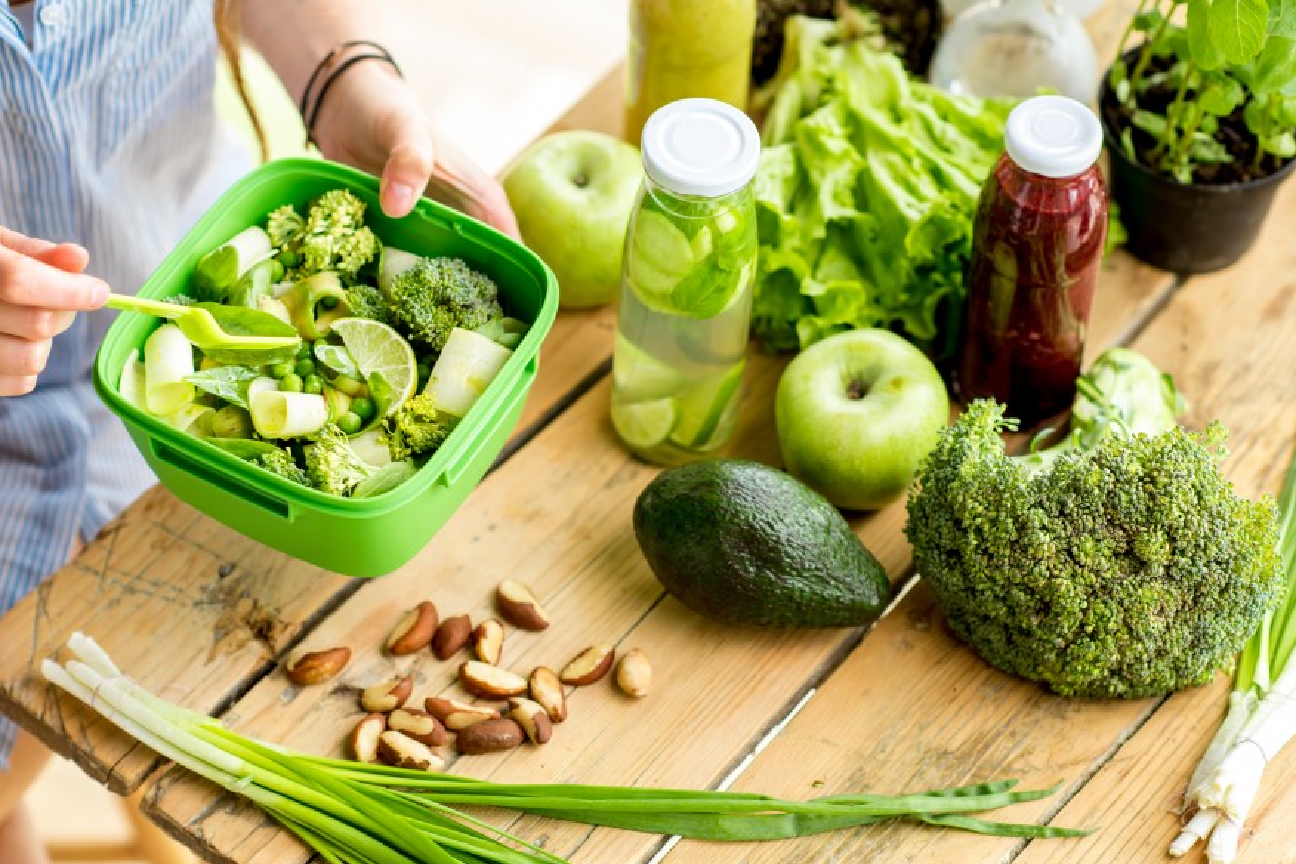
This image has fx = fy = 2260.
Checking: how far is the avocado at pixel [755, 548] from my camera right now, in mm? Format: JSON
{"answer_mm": 977}

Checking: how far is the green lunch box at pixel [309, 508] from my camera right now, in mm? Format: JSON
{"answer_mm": 936}

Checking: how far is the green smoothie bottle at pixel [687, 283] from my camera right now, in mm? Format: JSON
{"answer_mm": 993}

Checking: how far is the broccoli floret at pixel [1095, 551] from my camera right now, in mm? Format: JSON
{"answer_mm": 953}

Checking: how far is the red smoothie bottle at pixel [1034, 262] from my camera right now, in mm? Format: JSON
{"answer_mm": 1011}

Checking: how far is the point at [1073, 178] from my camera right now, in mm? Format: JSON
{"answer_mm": 981}

